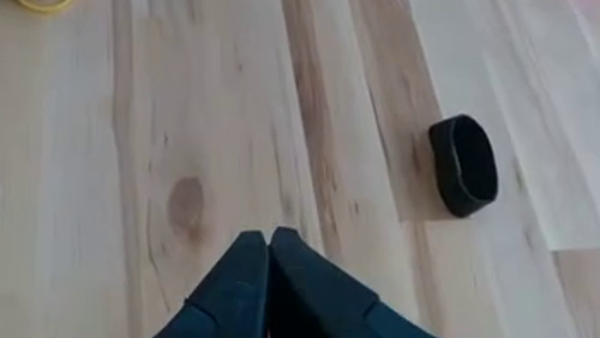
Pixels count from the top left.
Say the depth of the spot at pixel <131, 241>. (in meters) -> It's 0.238 metres away.
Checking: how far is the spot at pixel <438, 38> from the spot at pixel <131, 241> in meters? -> Best guess: 0.230 metres.
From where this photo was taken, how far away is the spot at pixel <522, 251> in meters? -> 0.314 metres, roughly.
